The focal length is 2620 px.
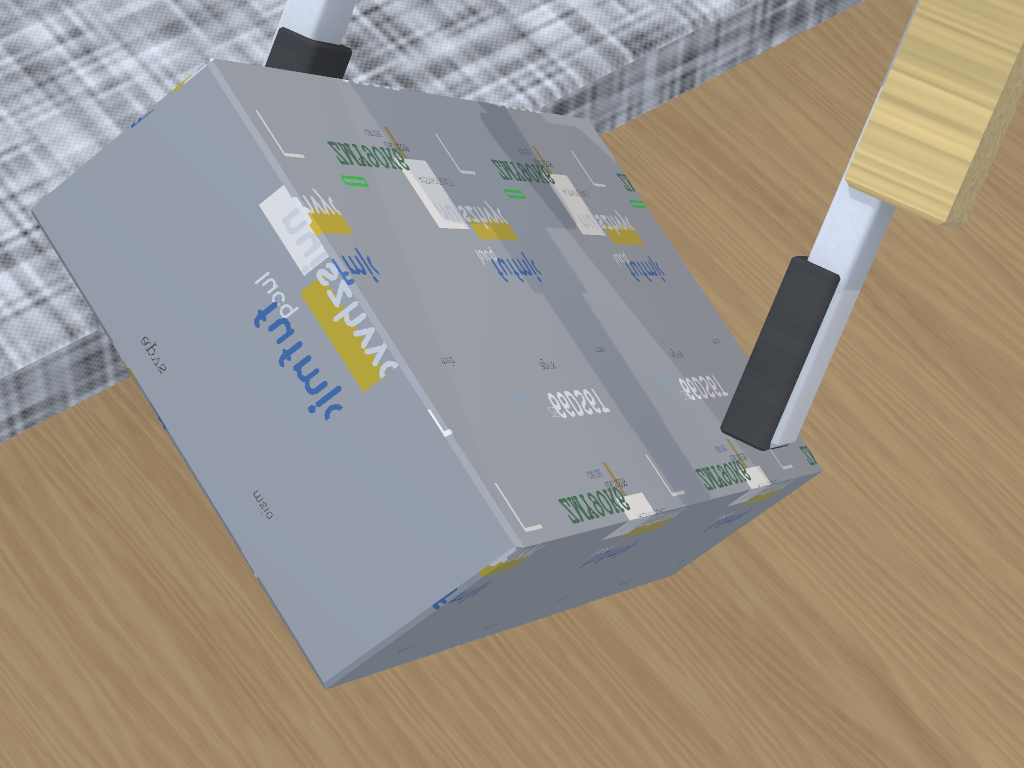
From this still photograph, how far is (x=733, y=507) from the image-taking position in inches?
18.52

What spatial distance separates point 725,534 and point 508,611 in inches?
3.94

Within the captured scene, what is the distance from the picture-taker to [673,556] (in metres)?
0.49

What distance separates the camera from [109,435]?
1479 mm

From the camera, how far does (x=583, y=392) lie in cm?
41.9

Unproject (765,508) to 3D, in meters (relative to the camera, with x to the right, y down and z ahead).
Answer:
(0.049, 0.024, 0.505)

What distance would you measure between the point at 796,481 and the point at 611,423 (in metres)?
0.08

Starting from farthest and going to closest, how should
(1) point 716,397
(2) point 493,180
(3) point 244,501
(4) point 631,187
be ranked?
1. (4) point 631,187
2. (1) point 716,397
3. (2) point 493,180
4. (3) point 244,501

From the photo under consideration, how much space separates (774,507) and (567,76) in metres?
0.71

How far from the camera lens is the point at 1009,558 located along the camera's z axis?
1436 mm

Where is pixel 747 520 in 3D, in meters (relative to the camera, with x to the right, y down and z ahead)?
(0.045, 0.026, 0.506)

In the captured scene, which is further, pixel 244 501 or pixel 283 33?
pixel 283 33

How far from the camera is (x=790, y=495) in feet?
4.79

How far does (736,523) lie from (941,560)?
957mm

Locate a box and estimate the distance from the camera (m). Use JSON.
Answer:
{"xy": [413, 355], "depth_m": 0.370}

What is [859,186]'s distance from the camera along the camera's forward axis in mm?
413

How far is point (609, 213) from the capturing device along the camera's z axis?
492 mm

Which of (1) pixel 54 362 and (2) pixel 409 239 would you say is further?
(1) pixel 54 362
